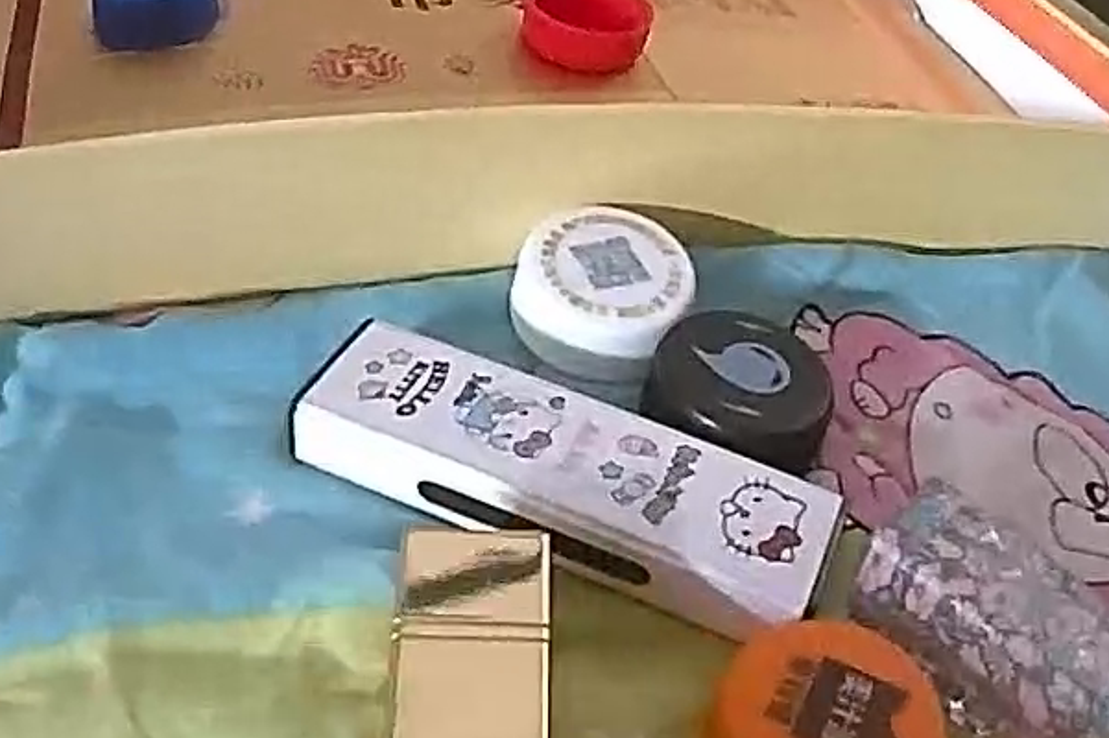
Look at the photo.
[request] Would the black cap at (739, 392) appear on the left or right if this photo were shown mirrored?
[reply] left
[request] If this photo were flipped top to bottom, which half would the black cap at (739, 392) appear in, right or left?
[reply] right
